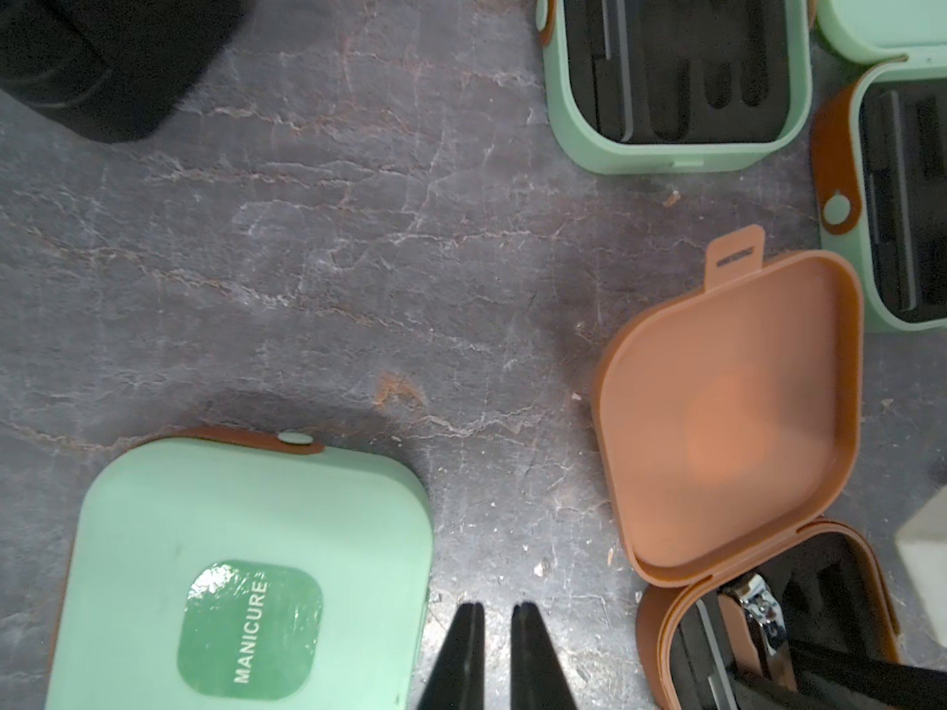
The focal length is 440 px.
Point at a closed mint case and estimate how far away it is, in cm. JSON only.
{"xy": [241, 599], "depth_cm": 13.7}
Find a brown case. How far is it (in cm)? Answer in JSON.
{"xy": [656, 631], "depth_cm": 17.8}
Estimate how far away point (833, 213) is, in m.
0.191
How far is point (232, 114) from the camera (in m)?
0.158
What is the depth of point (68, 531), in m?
0.153
